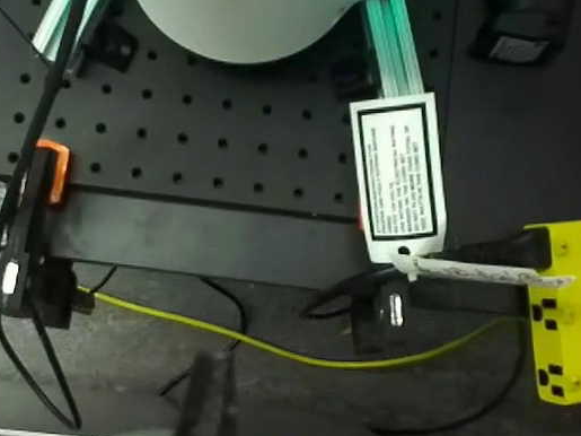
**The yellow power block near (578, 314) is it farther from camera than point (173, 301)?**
no

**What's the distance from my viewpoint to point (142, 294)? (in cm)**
about 134.7 cm

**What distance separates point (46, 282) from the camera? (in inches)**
about 20.7 in

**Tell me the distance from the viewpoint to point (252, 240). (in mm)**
about 519 mm

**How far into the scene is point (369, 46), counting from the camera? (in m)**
about 0.521 m

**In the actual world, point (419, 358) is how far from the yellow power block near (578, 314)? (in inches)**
about 34.5 in

